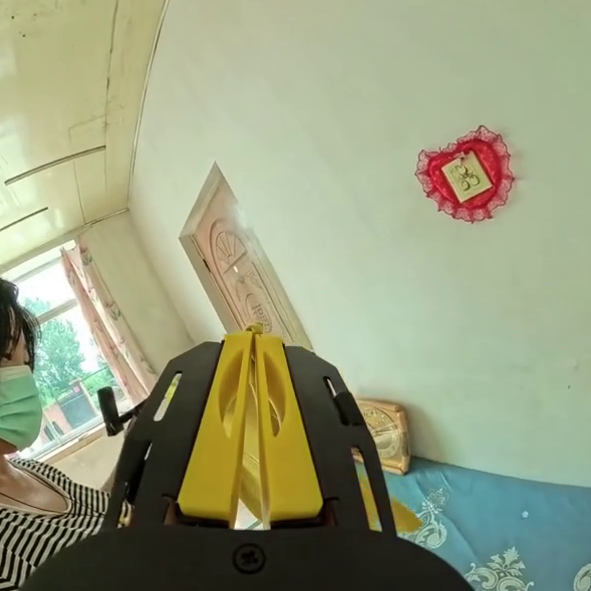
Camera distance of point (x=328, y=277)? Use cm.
I'd estimate 126 cm.
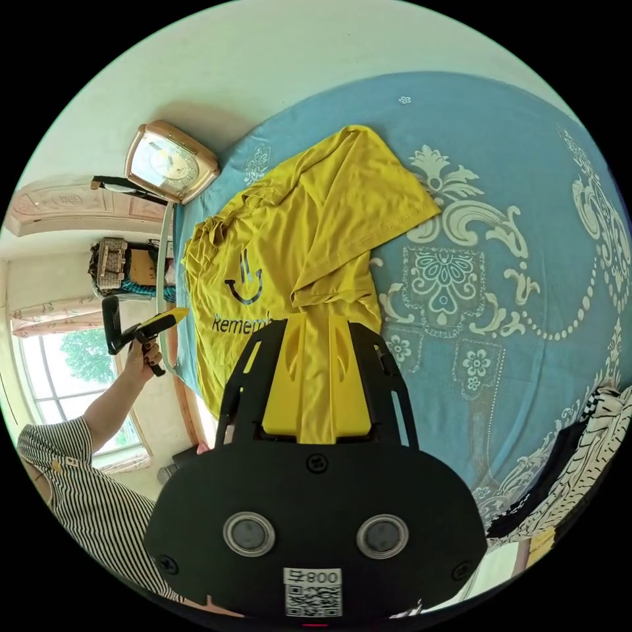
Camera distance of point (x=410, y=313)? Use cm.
I'd estimate 23 cm.
